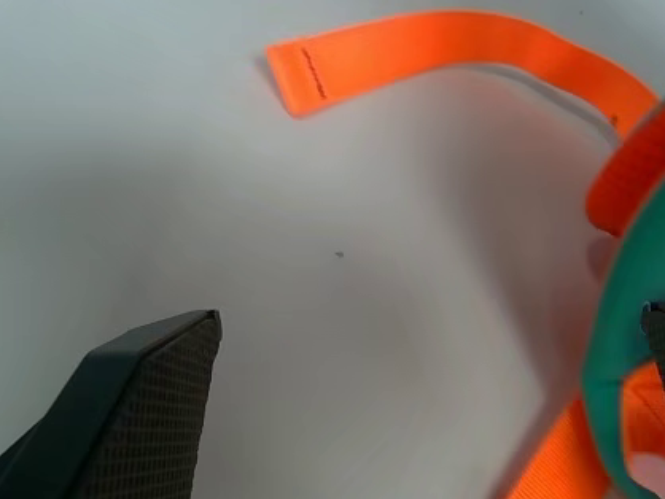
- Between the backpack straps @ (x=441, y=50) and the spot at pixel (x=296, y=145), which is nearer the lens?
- The spot at pixel (x=296, y=145).
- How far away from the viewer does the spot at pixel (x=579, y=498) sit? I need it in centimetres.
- 15.5 centimetres.
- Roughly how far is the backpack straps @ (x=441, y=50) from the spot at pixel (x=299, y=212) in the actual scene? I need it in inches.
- 4.0 inches.
